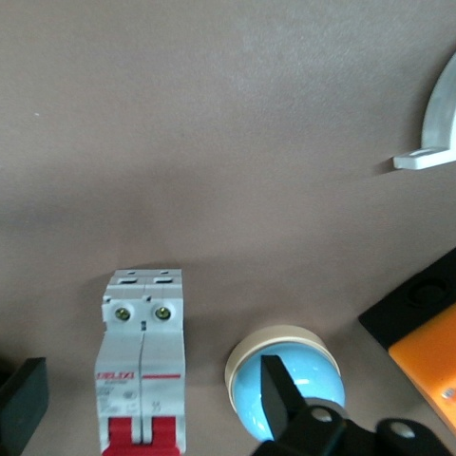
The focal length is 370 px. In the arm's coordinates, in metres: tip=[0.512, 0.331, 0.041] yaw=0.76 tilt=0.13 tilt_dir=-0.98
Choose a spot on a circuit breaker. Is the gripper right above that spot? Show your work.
Circuit breaker: at (141, 372)
Going straight down, the gripper lands at: (153, 363)
Gap right in the picture ≈ -0.003 m
Gap up in the picture ≈ 0.008 m, ignoring height (the point only appears below the landing spot because of the viewpoint)
Picture right, in the arm's axes = (cos(yaw), sin(yaw)) = (cos(0.76), sin(0.76)) = (0.725, 0.689)
Picture up, in the arm's axes = (-sin(yaw), cos(yaw)) = (-0.689, 0.725)
Move = gap right × picture right + gap up × picture up = -0.003 × (0.725, 0.689) + 0.008 × (-0.689, 0.725) = (-0.008, 0.004) m
New position = tip + move = (0.512, 0.331) + (-0.008, 0.004) = (0.504, 0.335) m
Distance to move = √((-0.008)² + 0.004²) = 0.009 m
Lined up (within 0.02 m)? 0.009 < 0.02, so yes
